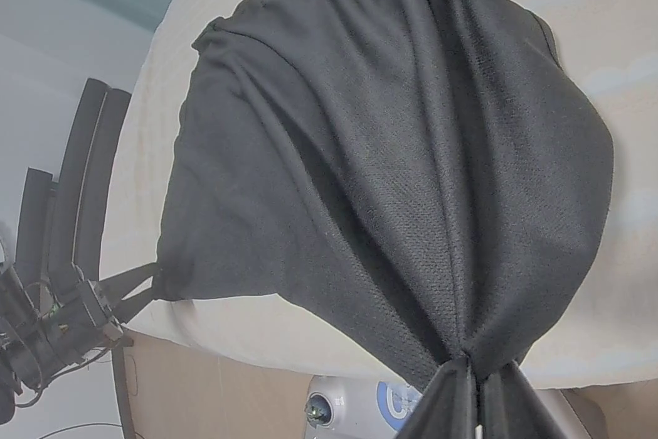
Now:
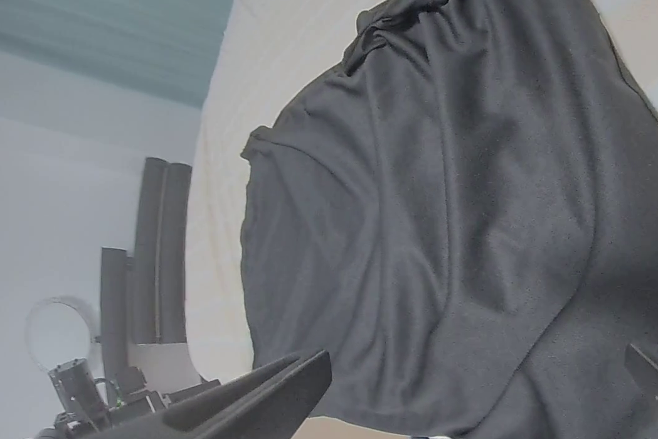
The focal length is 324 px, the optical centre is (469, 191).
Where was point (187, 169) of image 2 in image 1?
[126, 96]
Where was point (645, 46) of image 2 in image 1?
[592, 36]
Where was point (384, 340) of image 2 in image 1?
[284, 287]
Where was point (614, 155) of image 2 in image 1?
[535, 129]
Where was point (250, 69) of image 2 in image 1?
out of view
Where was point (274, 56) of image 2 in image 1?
out of view
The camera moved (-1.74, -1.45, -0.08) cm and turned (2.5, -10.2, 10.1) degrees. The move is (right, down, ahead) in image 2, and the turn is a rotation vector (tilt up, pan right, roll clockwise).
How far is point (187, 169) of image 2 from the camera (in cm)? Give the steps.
In image 1: (126, 96)
Lens distortion: too large to triangulate
Depth ≈ 182.4 cm
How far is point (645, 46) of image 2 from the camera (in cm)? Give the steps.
In image 1: (592, 36)
Lens distortion: too large to triangulate
Depth ≈ 17.3 cm
